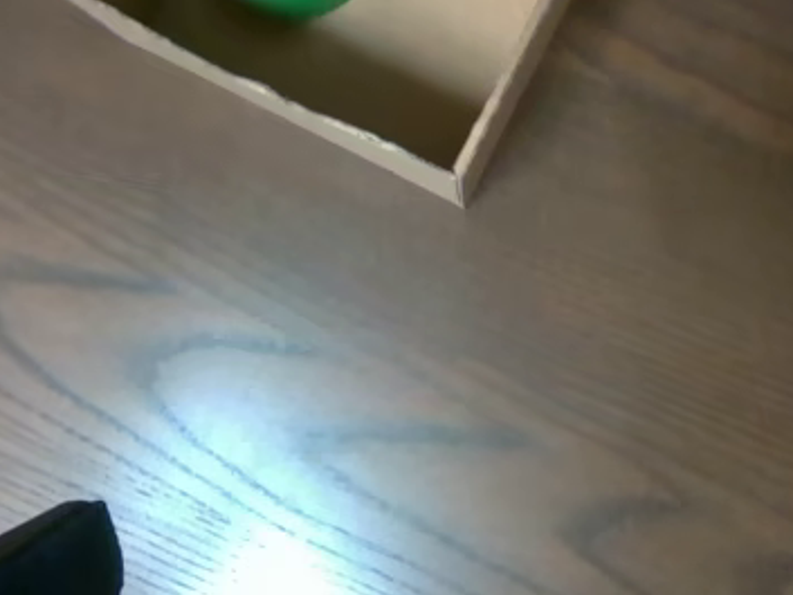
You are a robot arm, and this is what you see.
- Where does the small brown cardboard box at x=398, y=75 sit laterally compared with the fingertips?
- left by 1.3 in
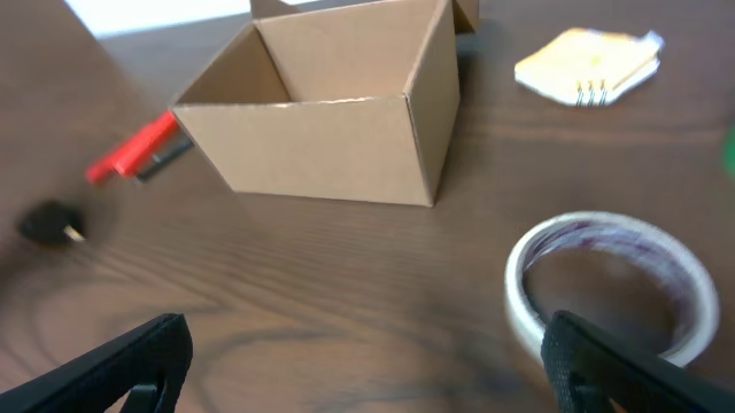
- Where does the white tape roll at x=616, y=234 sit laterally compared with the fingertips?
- right by 5.6 in
